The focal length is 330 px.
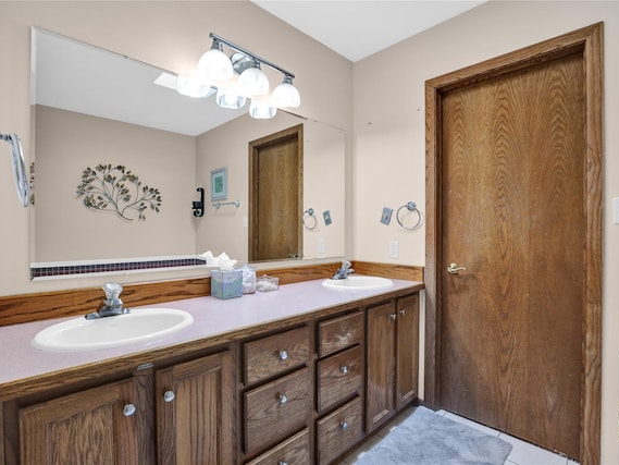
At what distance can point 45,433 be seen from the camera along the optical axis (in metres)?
0.76

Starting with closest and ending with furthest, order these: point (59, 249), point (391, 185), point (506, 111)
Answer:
point (59, 249)
point (506, 111)
point (391, 185)

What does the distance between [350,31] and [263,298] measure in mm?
1748

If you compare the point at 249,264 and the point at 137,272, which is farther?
the point at 249,264

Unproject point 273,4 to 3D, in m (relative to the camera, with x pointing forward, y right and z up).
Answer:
(1.85, -0.21, 1.29)

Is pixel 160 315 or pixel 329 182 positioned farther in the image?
pixel 329 182

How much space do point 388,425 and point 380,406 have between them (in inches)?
9.0

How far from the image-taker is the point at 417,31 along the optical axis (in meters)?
2.10

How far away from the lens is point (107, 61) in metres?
1.34

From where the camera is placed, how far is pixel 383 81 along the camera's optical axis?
2.31 meters

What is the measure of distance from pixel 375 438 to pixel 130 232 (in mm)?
1644

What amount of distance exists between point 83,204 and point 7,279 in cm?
37

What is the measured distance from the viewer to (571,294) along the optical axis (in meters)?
1.69

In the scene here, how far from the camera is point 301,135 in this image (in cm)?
215

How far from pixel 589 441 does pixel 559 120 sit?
1520 mm

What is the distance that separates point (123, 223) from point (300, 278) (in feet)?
3.54

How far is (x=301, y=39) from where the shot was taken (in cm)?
211

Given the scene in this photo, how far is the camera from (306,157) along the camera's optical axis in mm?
2189

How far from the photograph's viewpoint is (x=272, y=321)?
1.19 meters

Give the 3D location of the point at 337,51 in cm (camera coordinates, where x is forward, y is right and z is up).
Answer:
(233, 20, 128)

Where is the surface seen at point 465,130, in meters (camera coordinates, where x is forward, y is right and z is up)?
(2.01, 0.93, 0.62)

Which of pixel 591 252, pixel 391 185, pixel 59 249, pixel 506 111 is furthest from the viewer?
pixel 391 185

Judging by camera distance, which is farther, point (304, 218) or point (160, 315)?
point (304, 218)
